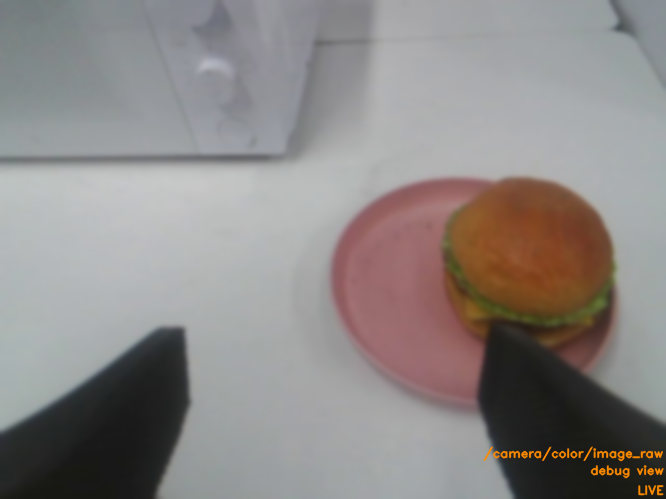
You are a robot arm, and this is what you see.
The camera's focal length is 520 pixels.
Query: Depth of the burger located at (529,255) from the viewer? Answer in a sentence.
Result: The burger located at (529,255) sits about 0.320 m away.
